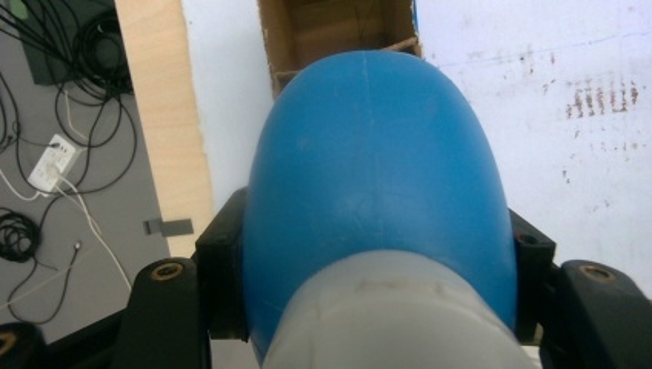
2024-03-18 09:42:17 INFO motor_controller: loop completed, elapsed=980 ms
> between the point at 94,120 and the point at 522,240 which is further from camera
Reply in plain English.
The point at 94,120, by depth.
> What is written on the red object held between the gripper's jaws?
The held object is blue, not red, and no writing is visible on it.
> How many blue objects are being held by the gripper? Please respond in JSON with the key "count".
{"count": 1}
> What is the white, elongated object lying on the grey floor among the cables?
It appears to be a power strip.
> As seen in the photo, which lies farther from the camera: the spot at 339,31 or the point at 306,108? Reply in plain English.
I'd go with the spot at 339,31.
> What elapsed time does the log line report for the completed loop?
980 ms
